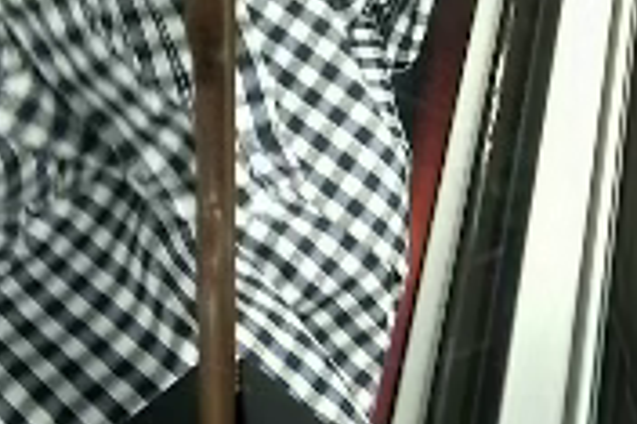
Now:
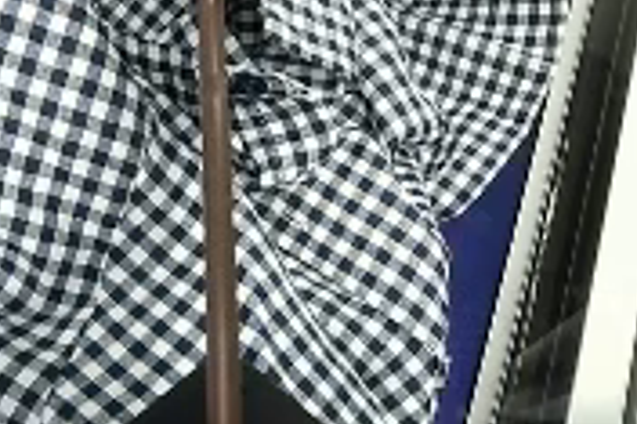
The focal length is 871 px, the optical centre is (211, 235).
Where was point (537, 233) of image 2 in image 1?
[486, 93]
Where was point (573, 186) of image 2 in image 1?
[522, 41]
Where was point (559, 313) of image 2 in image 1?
[512, 173]
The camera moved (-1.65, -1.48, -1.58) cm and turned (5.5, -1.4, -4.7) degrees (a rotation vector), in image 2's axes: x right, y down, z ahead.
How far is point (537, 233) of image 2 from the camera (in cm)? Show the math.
Same point in image 1: (486, 93)
Lens distortion: small
With the camera's turn undone = (486, 93) rotated by (-5.5, 1.4, 4.7) degrees = (514, 201)
Parallax in y = 201 − 233 = -32 px
Pixels from centre = 201 − 235 = -34 px
Depth = (focal length × move down − pixels from centre × move ahead) ÷ parallax = (871 × (-1.48) − (-34) × (-1.58)) ÷ (-32) = (-1289.08 − 53.72) ÷ (-32) = -1342.8 ÷ (-32) = 42.0 cm
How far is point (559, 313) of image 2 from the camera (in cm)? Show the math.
Same point in image 1: (512, 173)
Lens distortion: small
With the camera's turn undone = (512, 173) rotated by (-5.5, 1.4, 4.7) degrees = (536, 282)
Parallax in y = 282 − 313 = -31 px
Pixels from centre = 282 − 235 = 47 px
Depth = (focal length × move down − pixels from centre × move ahead) ÷ parallax = (871 × (-1.48) − 47 × (-1.58)) ÷ (-31) = (-1289.08 − (-74.26)) ÷ (-31) = -1214.82 ÷ (-31) = 39.2 cm
